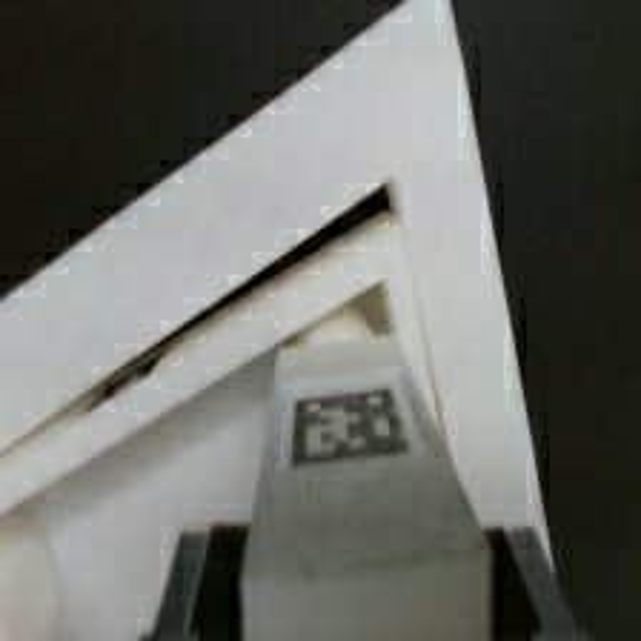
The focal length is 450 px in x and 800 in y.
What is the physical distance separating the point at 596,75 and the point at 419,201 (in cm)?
6.5

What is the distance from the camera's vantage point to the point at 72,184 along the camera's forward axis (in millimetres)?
135

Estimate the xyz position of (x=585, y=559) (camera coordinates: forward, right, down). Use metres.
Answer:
(0.151, 0.087, 0.046)

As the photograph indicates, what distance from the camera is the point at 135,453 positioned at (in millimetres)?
143

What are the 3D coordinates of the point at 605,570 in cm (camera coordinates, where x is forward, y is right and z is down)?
(15.2, 9.4, 4.8)

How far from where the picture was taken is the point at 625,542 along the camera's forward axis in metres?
0.15

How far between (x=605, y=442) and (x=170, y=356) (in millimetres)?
134

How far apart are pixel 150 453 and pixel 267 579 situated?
8.9 centimetres

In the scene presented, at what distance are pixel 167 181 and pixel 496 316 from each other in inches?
3.24

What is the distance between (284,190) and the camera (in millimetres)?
107

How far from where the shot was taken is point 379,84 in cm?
10.4

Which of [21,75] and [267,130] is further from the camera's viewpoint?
[21,75]

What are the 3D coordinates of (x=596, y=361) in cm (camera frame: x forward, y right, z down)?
(14.2, 8.5, 0.8)

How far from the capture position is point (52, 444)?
4.58 inches

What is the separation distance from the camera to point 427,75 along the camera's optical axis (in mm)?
104

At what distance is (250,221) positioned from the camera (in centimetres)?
10.8

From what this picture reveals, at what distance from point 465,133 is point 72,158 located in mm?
111

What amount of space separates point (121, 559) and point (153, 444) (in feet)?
0.08

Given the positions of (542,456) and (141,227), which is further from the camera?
(542,456)

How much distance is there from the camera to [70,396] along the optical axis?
0.12 meters
